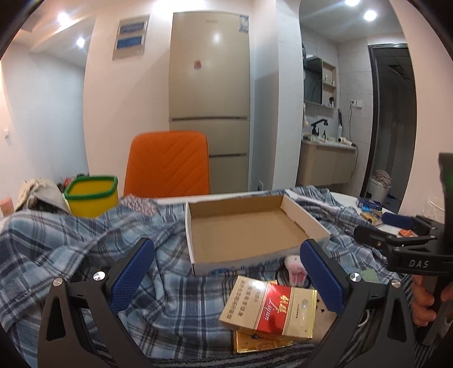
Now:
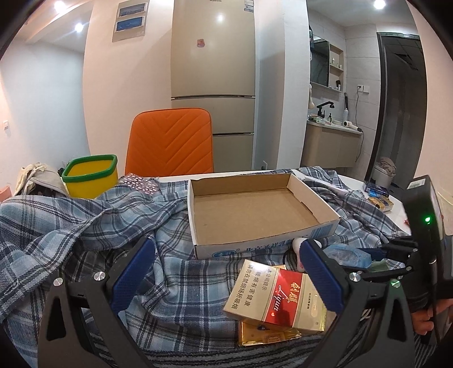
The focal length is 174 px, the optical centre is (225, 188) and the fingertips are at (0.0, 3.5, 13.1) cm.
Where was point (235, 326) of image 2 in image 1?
[231, 336]
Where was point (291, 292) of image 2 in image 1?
[280, 304]
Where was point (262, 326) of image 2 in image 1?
[255, 335]
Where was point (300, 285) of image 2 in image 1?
[289, 297]
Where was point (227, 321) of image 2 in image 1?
[223, 332]
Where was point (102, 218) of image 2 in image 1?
[106, 237]
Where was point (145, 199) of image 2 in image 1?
[144, 220]
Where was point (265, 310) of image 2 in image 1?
[257, 319]
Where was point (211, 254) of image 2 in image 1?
[207, 271]
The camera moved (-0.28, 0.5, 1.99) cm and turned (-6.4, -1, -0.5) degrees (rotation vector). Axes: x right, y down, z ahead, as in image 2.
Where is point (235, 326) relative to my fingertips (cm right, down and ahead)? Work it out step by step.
In image 1: (231, 336)
Lens distortion: too large to triangulate
Estimated depth ≈ 13.2 cm
Right of the camera ≈ 1.0 cm
Down from the camera ≈ 13.6 cm
Offset = (right, down, depth) − fingertips = (1.0, 13.6, 13.2) − (0.0, 3.5, 13.1) = (1.0, 10.1, 0.1) cm
Between the fingers? no
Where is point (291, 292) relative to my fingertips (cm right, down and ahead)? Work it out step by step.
In image 1: (280, 304)
Lens distortion: too large to triangulate
Estimated depth ≈ 12.1 cm
Right of the camera ≈ 5.6 cm
Down from the camera ≈ 8.8 cm
Offset = (right, down, depth) − fingertips = (5.6, 8.8, 12.1) − (0.0, 3.5, 13.1) = (5.6, 5.3, -1.0) cm
Between the fingers? no
